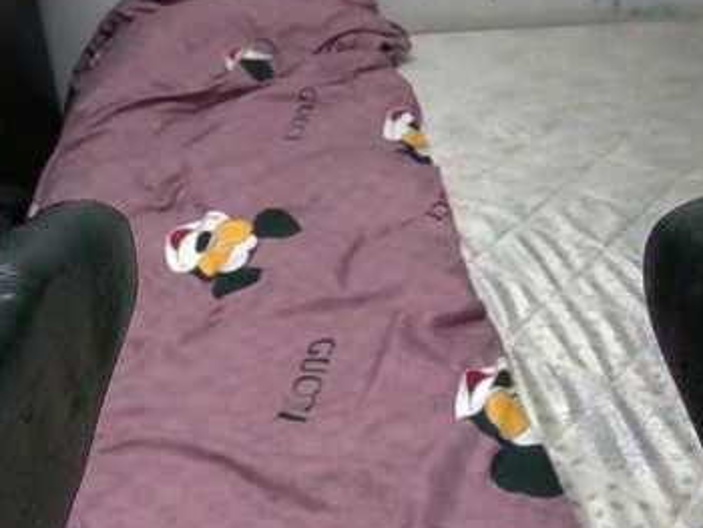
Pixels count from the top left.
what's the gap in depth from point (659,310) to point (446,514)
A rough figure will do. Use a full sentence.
The camera's distance to point (446,514) is greater than its distance to point (659,310) by 16 in.

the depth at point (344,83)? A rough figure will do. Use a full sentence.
Looking through the camera, point (344,83) is about 43 in away.

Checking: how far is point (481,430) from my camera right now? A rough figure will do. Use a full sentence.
From the viewpoint of this photo, point (481,430) is 22 in away.

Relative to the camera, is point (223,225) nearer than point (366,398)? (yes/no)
no

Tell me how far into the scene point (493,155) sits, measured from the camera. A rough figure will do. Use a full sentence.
The depth of point (493,155) is 38 in.

